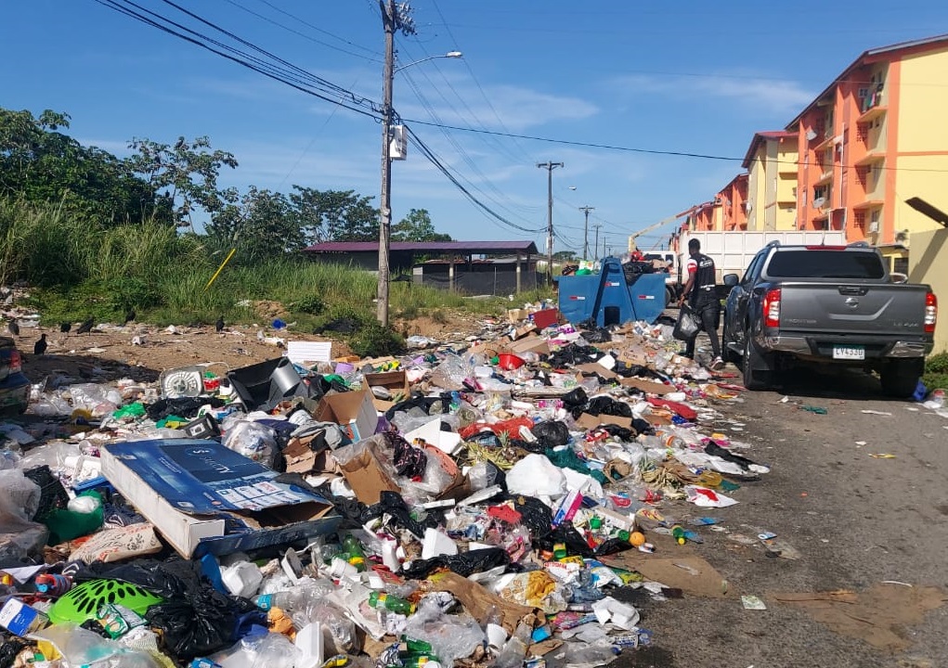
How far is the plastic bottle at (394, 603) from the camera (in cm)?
368.2
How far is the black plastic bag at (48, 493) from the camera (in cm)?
444.9
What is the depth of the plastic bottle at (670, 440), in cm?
704.3
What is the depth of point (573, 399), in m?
7.938
